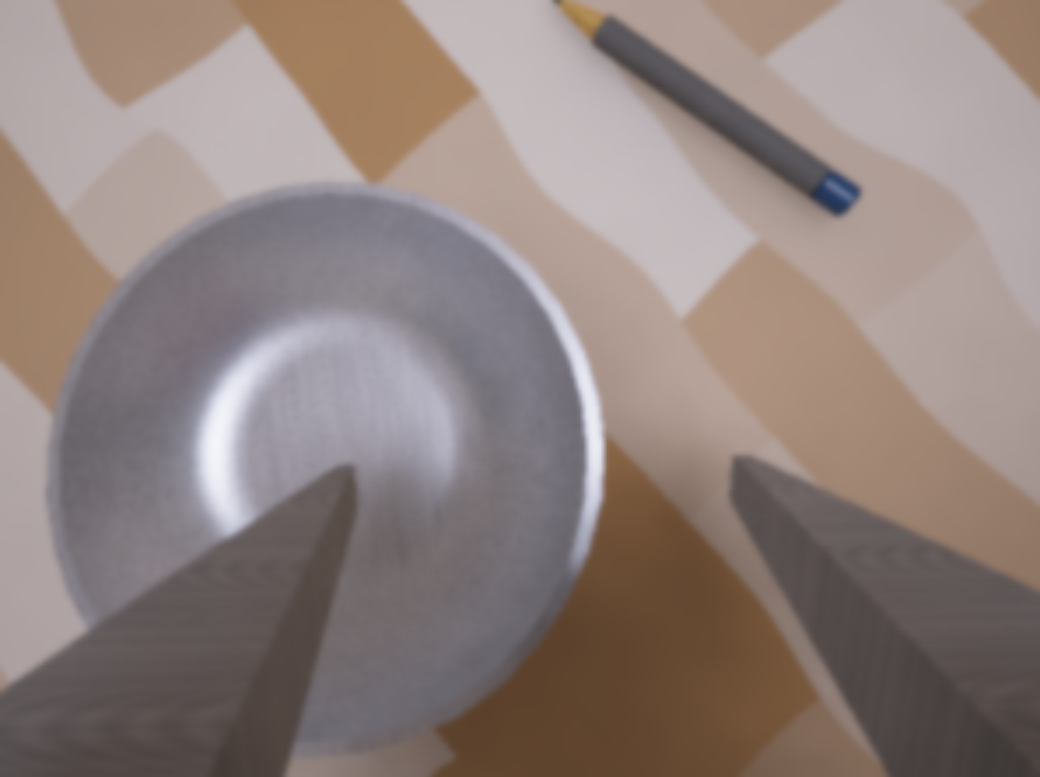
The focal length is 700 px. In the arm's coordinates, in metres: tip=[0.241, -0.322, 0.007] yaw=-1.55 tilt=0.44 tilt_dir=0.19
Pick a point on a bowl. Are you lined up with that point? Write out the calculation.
Bowl: at (320, 379)
Where the gripper would land: (544, 470)
Offset right in the image ≈ -0.059 m
Offset up in the image ≈ 0.024 m
Image right, in the arm's axes = (cos(yaw), sin(yaw)) = (cos(-1.55), sin(-1.55)) = (0.021, -1.000)
Image up, in the arm's axes = (-sin(yaw), cos(yaw)) = (1.000, 0.021)
Move = offset right × image right + offset up × image up = -0.059 × (0.021, -1.000) + 0.024 × (1.000, 0.021) = (0.023, 0.060) m
Goal = tip + move = (0.241, -0.322) + (0.023, 0.060) = (0.264, -0.262) m
Distance to move = √(0.023² + 0.060²) = 0.064 m
Lined up (within 0.02 m)? 0.064 ≥ 0.02, so no
